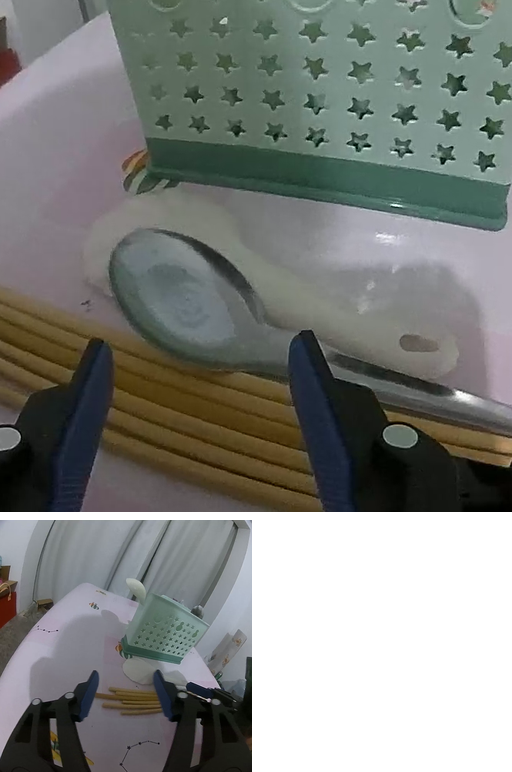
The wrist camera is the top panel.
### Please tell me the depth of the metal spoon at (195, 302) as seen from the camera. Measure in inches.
about 6.5in

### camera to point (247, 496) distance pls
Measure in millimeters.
about 130mm

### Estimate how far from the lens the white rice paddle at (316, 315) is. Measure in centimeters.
about 17.1cm

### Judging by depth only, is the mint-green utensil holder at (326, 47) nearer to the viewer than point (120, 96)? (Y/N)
Y

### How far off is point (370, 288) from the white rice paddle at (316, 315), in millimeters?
about 26mm

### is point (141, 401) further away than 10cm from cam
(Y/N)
Y

